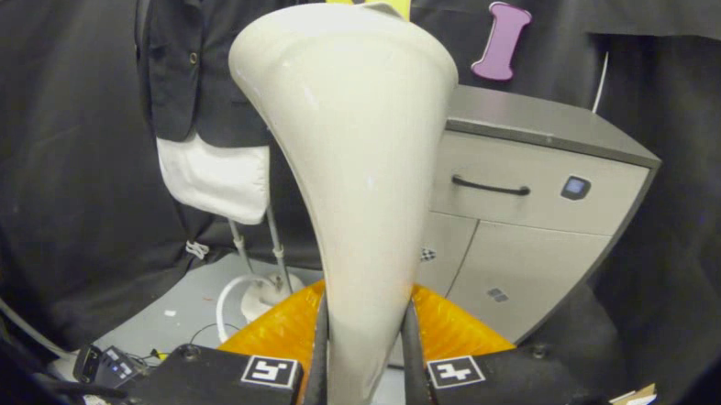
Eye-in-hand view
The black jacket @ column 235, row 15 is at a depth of 38.0 centimeters.
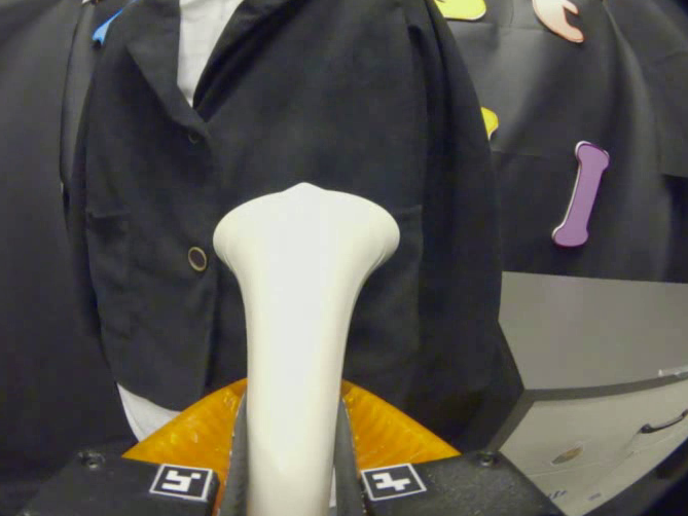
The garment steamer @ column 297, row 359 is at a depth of 11.6 centimeters.
